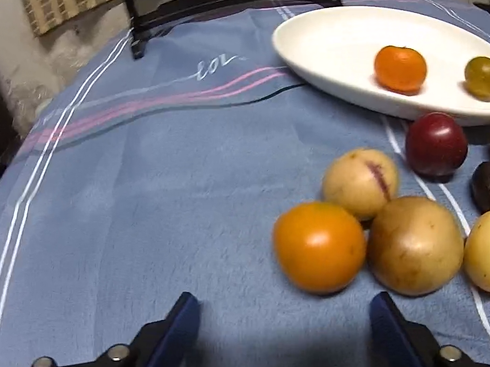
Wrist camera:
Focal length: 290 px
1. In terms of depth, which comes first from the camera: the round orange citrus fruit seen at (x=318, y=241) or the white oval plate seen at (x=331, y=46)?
The round orange citrus fruit.
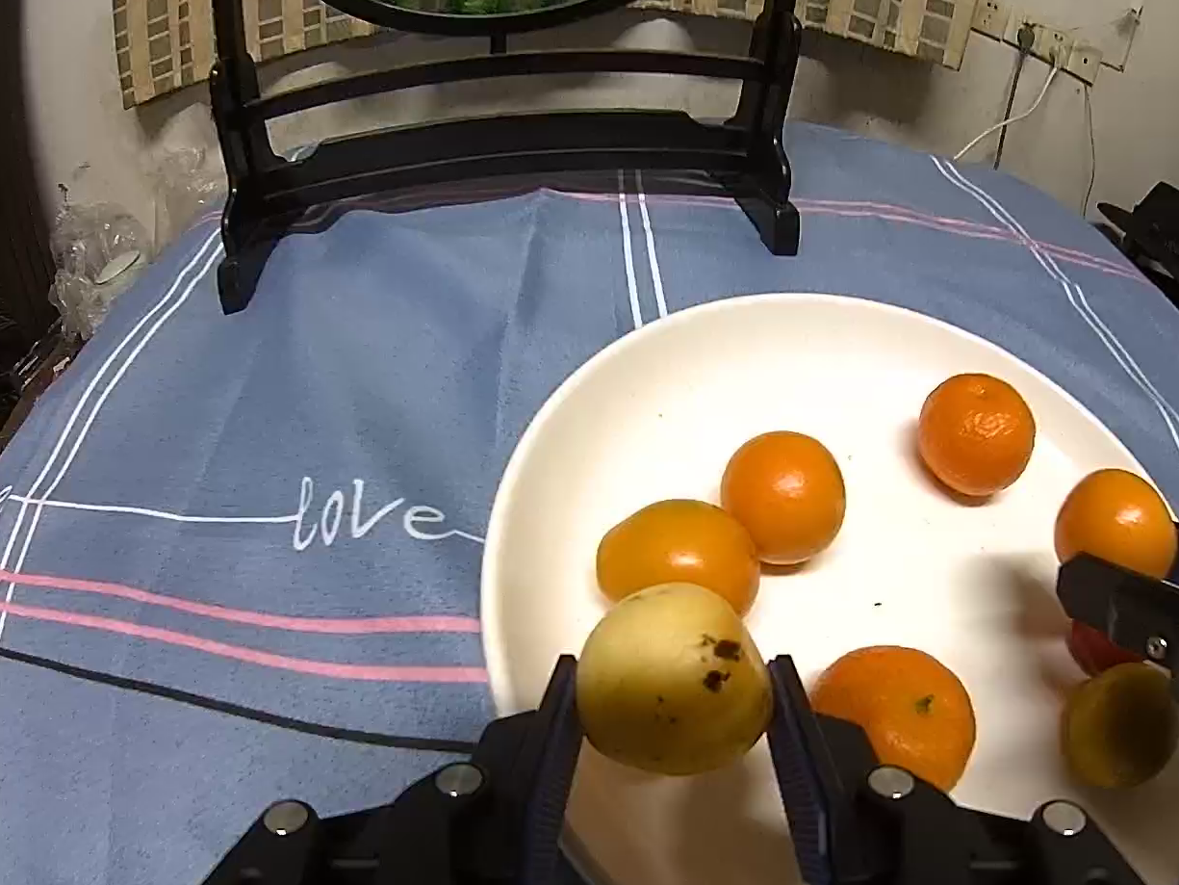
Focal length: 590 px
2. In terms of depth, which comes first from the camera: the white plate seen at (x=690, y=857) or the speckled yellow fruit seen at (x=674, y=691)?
The speckled yellow fruit.
